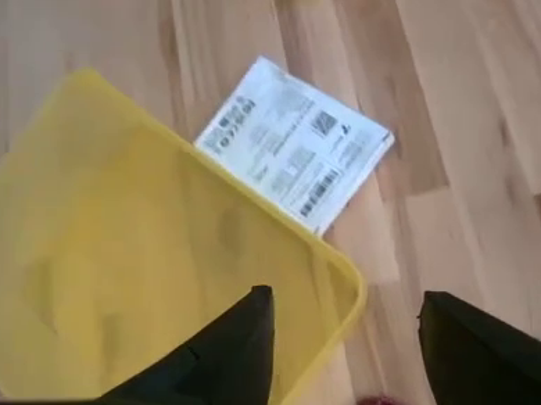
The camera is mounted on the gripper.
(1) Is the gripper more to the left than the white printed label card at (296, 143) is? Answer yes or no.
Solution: no
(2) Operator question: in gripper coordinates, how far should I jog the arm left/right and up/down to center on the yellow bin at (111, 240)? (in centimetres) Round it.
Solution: 17 cm left, 8 cm down
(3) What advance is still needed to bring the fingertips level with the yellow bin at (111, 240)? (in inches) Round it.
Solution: 9 in
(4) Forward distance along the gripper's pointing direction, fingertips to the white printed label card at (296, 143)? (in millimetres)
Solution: 211 mm
